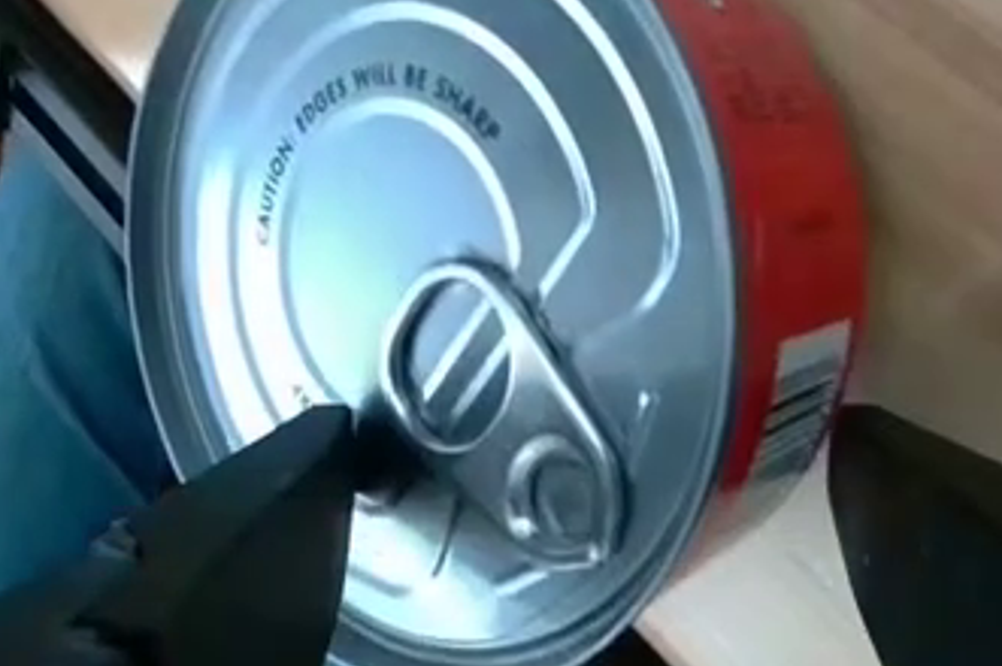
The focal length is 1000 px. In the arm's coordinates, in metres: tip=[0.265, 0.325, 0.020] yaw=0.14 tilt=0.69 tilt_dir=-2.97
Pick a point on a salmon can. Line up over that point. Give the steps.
Salmon can: at (494, 195)
Where the gripper would land: (615, 447)
Gap right in the picture: about -0.010 m
Gap up in the picture: about 0.028 m
Picture right, in the arm's axes = (cos(yaw), sin(yaw)) = (cos(0.14), sin(0.14)) = (0.990, 0.140)
Picture up, in the arm's axes = (-sin(yaw), cos(yaw)) = (-0.140, 0.990)
Move = gap right * picture right + gap up * picture up = -0.010 * (0.990, 0.140) + 0.028 * (-0.140, 0.990) = (-0.014, 0.026) m
New position = tip + move = (0.265, 0.325) + (-0.014, 0.026) = (0.251, 0.351) m
Distance to move = sqrt((-0.014)^2 + 0.026^2) = 0.030 m
Lined up already (within 0.02 m)? 0.030 >= 0.02, so no
